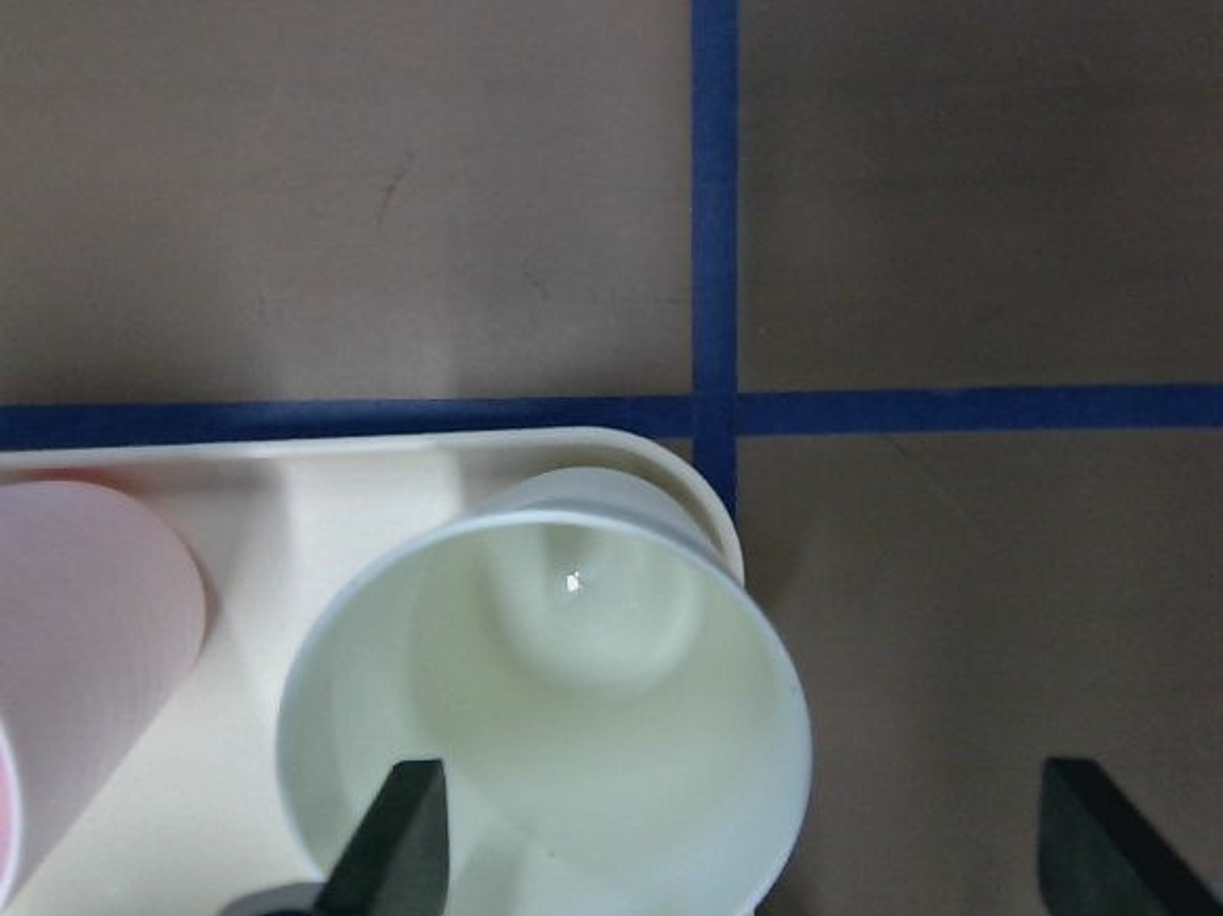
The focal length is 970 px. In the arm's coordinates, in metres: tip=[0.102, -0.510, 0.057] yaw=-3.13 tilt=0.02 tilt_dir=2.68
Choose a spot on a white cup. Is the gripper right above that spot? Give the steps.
White cup: pixel (562, 646)
Where the gripper would land: (753, 779)
Gap right in the picture ≈ -0.038 m
Gap up in the picture ≈ 0.000 m
Picture right, in the arm's axes = (cos(yaw), sin(yaw)) = (cos(-3.13), sin(-3.13)) = (-1.000, -0.012)
Picture up, in the arm's axes = (-sin(yaw), cos(yaw)) = (0.012, -1.000)
Move = gap right · picture right + gap up · picture up = -0.038 · (-1.000, -0.012) + 0.000 · (0.012, -1.000) = (0.038, 0.000) m
New position = tip + move = (0.102, -0.510) + (0.038, 0.000) = (0.140, -0.510) m
Distance to move = √(0.038² + 0.000²) = 0.038 m
Lined up (within 0.02 m)? 0.038 ≥ 0.02, so no
